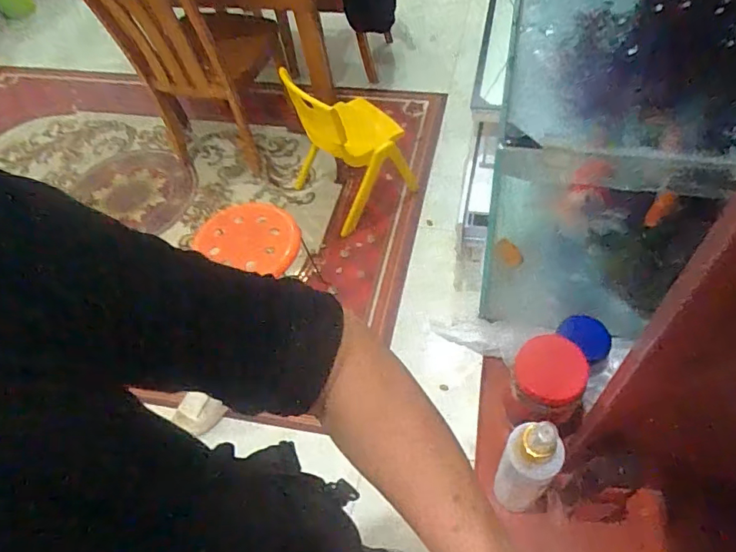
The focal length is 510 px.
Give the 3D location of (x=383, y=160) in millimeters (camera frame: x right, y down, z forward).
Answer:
(53, -390, 1708)

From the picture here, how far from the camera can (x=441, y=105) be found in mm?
1984

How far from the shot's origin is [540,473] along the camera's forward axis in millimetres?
410

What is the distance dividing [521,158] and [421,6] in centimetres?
190.4

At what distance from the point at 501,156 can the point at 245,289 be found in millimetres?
241

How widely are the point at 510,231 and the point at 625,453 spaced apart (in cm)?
25.9

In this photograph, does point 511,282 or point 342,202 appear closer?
point 511,282

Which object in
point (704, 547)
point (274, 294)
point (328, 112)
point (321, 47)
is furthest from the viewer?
point (321, 47)

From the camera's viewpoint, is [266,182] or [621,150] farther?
[266,182]

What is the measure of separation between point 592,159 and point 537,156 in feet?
0.147

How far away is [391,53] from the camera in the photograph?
2.271 m

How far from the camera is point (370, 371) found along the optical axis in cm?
32.5

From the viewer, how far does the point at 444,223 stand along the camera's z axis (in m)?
1.599

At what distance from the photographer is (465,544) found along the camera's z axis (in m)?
0.294

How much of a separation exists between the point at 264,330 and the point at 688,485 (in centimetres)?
44.3

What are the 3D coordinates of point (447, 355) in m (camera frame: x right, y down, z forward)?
(0.236, 0.236, 1.491)

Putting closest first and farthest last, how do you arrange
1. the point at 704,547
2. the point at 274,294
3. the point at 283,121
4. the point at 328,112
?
1. the point at 274,294
2. the point at 704,547
3. the point at 328,112
4. the point at 283,121

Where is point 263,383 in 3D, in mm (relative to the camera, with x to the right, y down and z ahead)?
(-76, 78, 377)

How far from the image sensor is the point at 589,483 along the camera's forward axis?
0.515m

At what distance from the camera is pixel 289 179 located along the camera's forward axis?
6.057ft

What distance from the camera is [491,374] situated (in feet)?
1.996

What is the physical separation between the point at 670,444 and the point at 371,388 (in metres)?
0.355

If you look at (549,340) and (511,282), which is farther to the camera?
(511,282)
